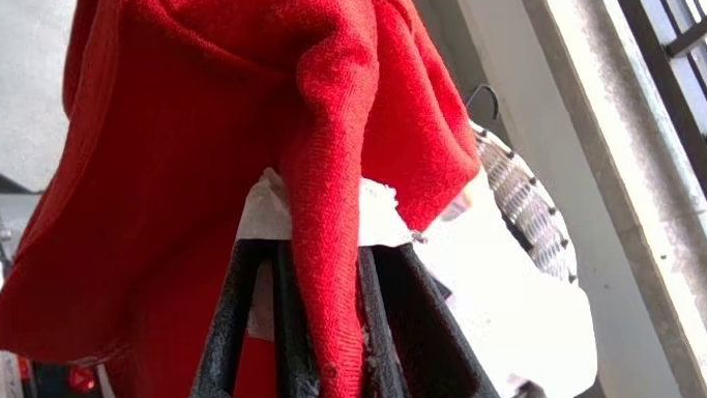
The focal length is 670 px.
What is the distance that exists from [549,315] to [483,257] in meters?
0.089

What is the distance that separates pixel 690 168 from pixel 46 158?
916mm

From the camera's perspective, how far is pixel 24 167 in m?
0.984

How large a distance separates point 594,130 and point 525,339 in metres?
0.361

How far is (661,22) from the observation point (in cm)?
94.0

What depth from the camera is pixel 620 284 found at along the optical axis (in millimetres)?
946

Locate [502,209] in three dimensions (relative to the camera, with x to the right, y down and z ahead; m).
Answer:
(0.176, 0.013, 0.843)

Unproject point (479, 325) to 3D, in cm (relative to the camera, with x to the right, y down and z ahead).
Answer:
(12.8, 13.1, 71.5)

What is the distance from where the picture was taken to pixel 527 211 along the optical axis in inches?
32.22

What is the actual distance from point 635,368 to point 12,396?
806 mm

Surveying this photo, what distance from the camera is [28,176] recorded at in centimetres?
98.2

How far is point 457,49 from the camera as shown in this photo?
4.037 feet

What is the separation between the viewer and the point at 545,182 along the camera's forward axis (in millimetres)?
1065

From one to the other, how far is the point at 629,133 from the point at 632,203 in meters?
0.101

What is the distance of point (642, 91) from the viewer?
0.971 m

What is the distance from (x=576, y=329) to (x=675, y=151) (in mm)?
352

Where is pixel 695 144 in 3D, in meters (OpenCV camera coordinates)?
(0.420, -0.067, 0.901)

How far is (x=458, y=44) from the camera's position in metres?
1.227
